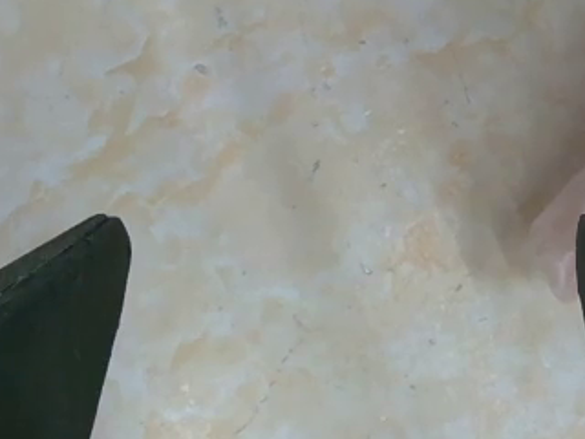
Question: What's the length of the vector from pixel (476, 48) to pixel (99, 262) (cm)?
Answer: 29.3

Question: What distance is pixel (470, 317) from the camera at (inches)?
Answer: 15.0

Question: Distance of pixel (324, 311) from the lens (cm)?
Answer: 36.7

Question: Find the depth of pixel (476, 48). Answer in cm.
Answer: 38.5

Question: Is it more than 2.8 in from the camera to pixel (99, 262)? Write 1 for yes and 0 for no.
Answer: 1

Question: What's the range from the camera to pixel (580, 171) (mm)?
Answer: 394

